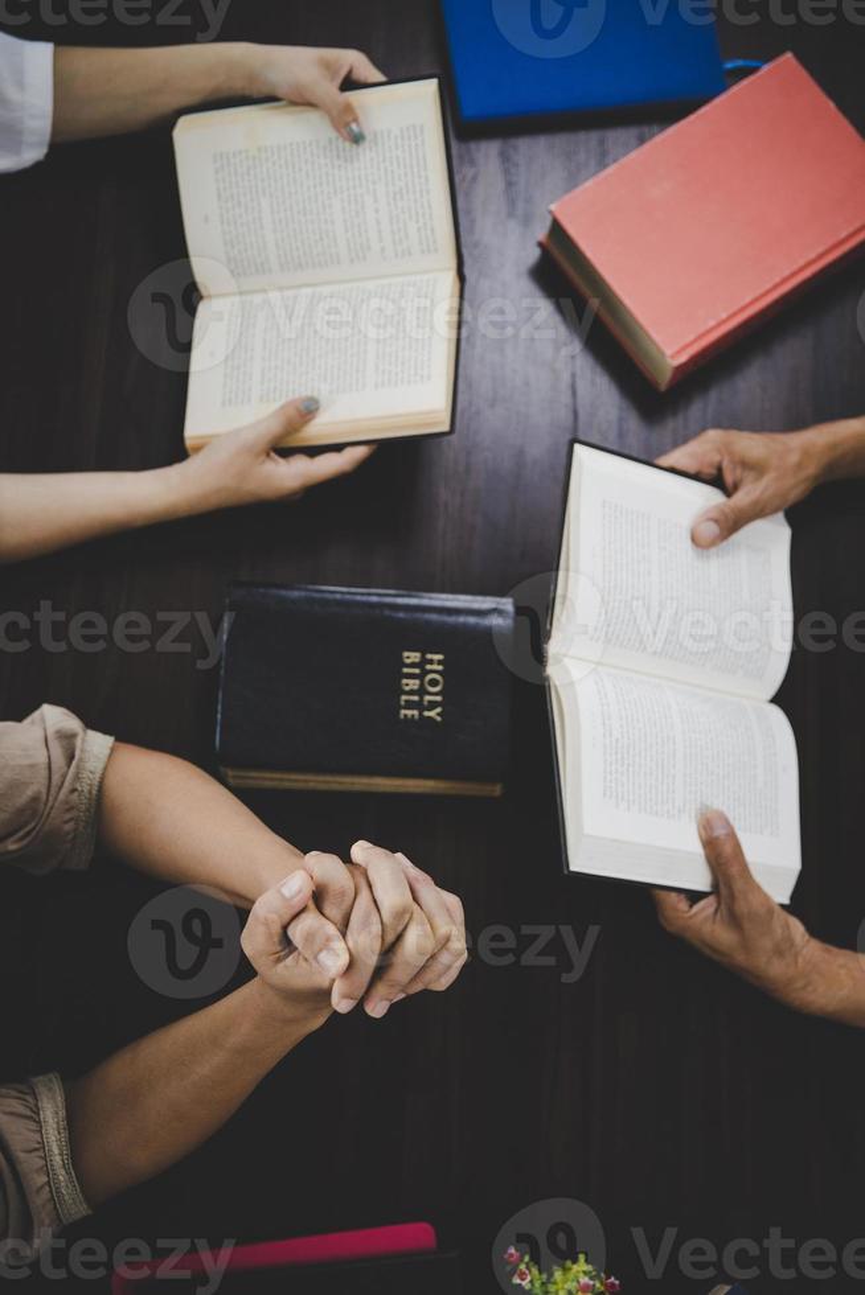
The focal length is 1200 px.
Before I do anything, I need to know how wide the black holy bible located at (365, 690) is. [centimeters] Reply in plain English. I'd put it at 13.5 centimeters.
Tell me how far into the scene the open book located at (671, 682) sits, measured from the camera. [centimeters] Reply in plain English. About 82.4 centimeters from the camera.
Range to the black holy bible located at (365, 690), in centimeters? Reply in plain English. It's about 80.5 centimeters away.
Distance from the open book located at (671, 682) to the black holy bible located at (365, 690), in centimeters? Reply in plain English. I get 21.0 centimeters.
